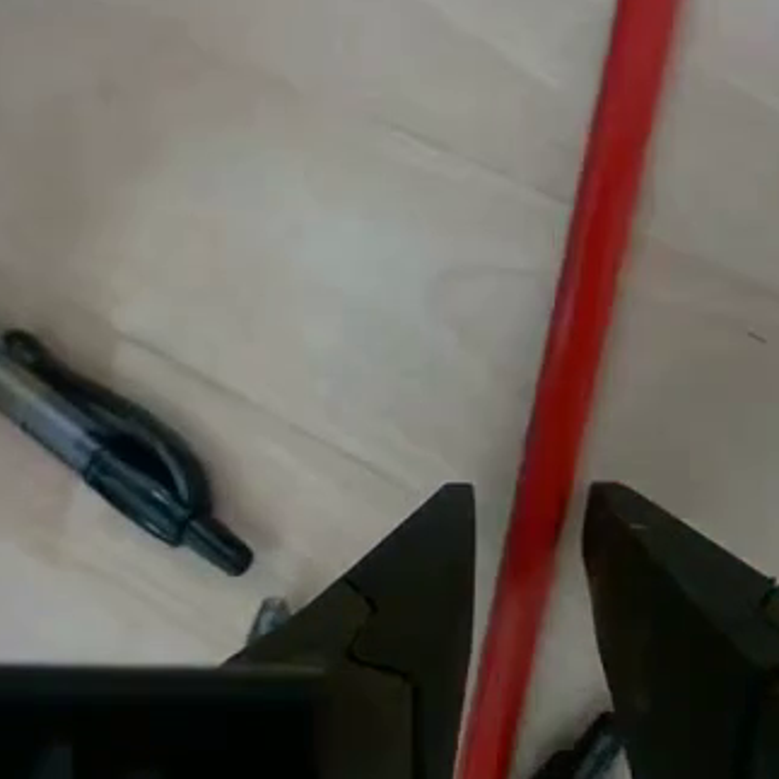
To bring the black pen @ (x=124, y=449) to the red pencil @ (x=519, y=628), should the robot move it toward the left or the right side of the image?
right
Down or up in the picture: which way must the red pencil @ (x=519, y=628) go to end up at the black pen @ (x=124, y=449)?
up
